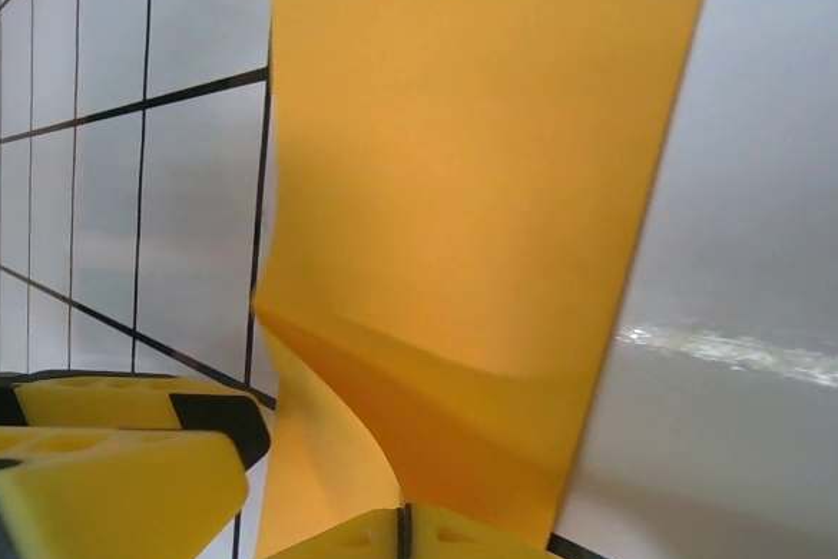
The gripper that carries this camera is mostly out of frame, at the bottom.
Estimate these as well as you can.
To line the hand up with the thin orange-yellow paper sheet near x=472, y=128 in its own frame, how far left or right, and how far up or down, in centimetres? 1.4 right / 5.8 up
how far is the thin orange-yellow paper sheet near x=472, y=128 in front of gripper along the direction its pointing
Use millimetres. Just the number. 56
